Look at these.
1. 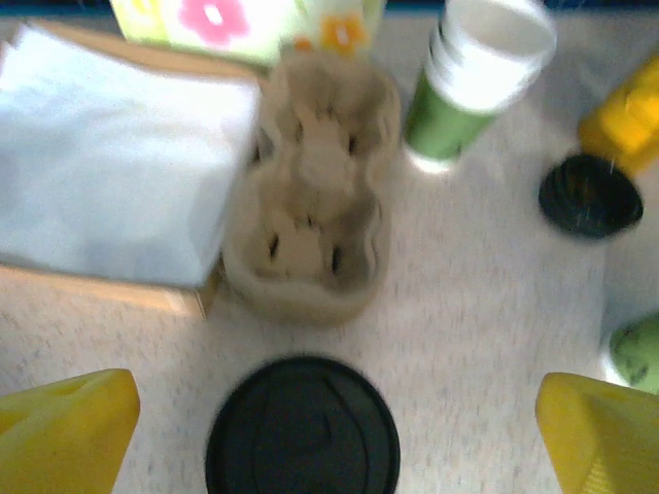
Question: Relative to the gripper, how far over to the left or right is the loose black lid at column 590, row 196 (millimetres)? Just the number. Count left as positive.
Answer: -252

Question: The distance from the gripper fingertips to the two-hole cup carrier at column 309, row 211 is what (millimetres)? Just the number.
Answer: 214

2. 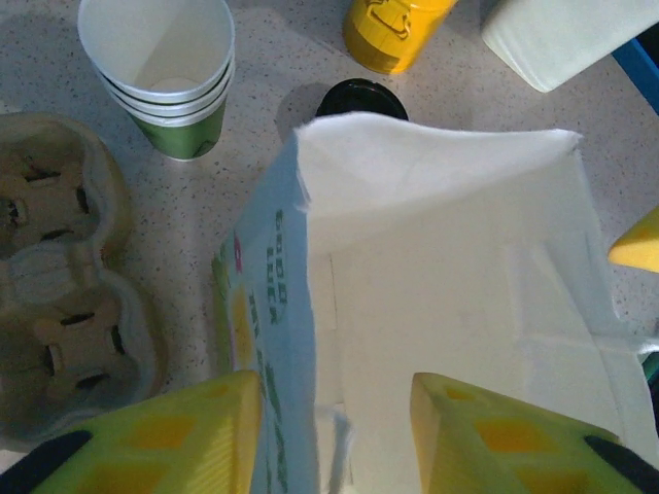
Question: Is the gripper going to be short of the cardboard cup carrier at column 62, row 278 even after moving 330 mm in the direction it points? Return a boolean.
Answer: false

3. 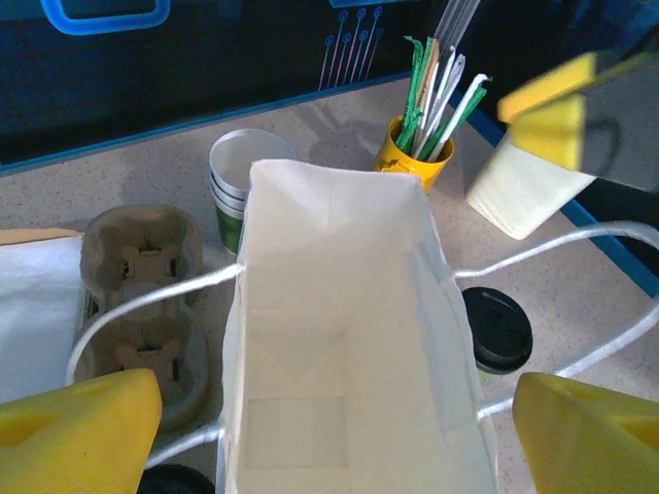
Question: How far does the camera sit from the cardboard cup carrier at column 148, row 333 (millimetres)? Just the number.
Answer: 364

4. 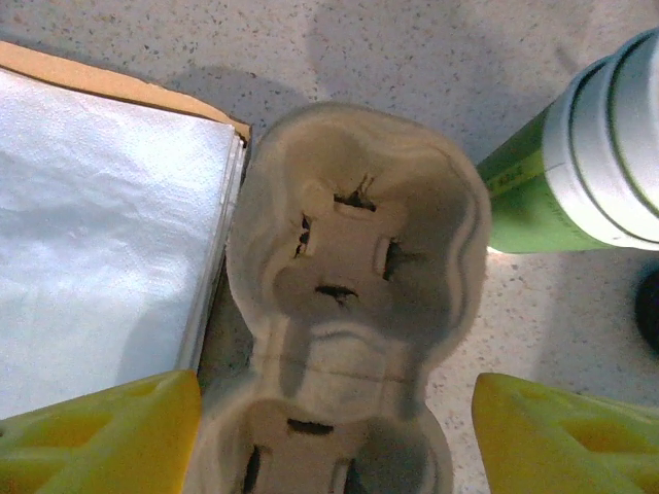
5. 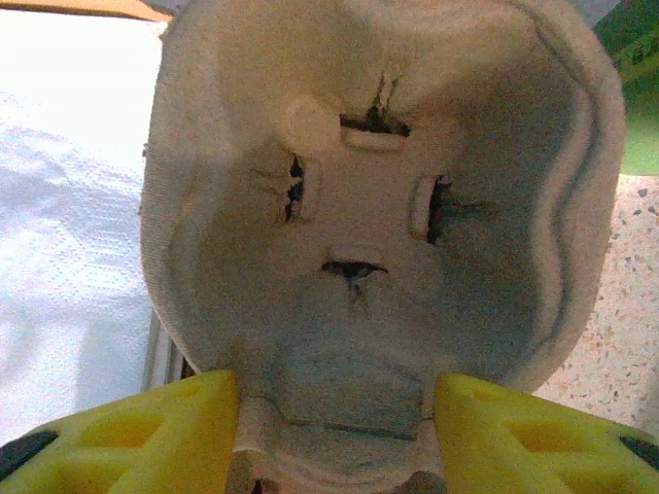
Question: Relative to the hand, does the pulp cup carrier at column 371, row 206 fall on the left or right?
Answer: right

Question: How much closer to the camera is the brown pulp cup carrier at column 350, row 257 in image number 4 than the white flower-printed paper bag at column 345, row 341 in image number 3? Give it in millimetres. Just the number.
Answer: 253

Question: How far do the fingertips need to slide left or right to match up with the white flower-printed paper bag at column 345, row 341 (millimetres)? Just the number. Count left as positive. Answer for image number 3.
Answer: -11

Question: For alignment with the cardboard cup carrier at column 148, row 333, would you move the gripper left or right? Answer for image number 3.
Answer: left

